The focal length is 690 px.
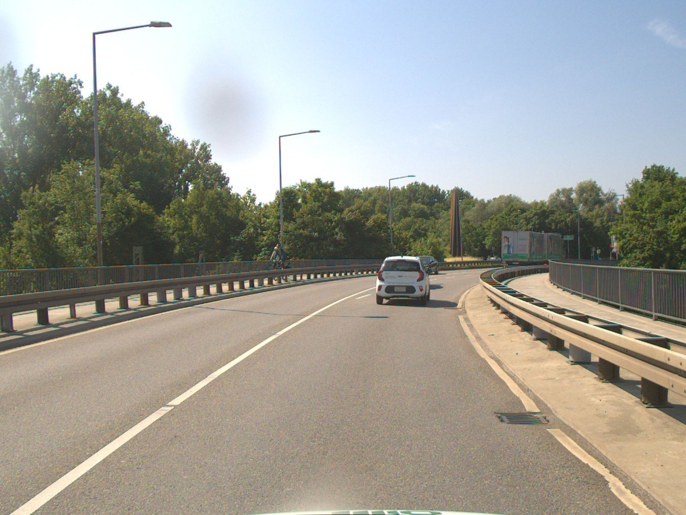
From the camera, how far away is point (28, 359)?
985 centimetres

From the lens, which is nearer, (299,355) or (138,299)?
(299,355)

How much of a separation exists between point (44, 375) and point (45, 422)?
99.2 inches

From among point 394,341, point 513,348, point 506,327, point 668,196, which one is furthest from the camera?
point 668,196

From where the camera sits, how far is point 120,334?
13050 millimetres

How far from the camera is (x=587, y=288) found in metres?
20.7

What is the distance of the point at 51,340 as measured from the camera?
12098 mm

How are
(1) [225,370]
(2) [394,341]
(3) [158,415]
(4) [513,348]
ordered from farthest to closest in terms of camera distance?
(2) [394,341], (4) [513,348], (1) [225,370], (3) [158,415]

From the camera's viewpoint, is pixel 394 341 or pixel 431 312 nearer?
pixel 394 341

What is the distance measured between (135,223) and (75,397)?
232 ft

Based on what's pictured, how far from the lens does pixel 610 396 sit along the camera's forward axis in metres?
6.91

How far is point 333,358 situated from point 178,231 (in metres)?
66.0

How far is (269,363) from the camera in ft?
31.7

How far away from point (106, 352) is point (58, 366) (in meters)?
1.47

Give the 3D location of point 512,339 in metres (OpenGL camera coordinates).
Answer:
(2.95, -1.35, -11.99)

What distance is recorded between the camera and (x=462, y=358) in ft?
34.1

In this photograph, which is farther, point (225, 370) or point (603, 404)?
point (225, 370)

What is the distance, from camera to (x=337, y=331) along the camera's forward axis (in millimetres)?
13772

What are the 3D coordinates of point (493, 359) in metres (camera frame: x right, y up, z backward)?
(2.19, -1.42, -10.09)

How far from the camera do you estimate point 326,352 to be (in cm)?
1086

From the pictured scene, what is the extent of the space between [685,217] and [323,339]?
69397 millimetres

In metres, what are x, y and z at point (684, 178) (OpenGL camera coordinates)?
(38.44, 8.49, -77.50)

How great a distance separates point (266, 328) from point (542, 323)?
19.9 feet
